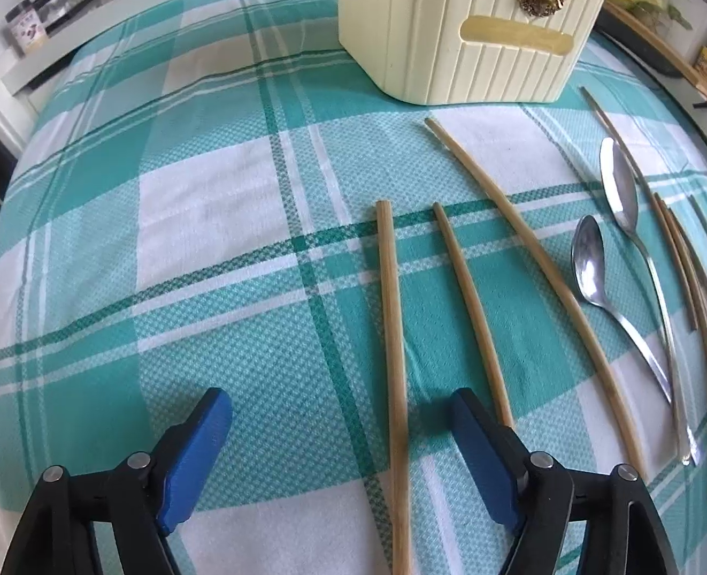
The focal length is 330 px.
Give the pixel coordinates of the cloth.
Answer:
[213, 251]

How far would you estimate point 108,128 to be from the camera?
180 mm

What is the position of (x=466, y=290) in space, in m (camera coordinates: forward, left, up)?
(0.131, -0.047, -0.001)

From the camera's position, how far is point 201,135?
0.552 feet

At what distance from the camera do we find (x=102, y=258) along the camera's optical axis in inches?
5.35

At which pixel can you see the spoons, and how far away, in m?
[591,265], 0.127 m

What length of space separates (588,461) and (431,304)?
0.104 m

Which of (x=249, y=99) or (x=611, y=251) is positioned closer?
(x=611, y=251)

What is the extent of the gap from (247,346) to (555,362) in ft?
0.426

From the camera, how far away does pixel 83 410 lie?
0.348 ft

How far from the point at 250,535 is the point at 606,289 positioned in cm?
19.9

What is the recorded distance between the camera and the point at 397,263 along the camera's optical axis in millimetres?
137

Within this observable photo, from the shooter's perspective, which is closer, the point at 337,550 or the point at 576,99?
the point at 337,550

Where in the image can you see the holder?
(469,31)

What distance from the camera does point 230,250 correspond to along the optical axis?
0.138 m

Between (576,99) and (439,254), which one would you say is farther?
(576,99)

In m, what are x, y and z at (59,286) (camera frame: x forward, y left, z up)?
(0.129, 0.162, 0.003)

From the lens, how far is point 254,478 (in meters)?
0.102

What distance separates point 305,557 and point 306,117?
214 mm

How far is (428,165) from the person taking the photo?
0.160 m
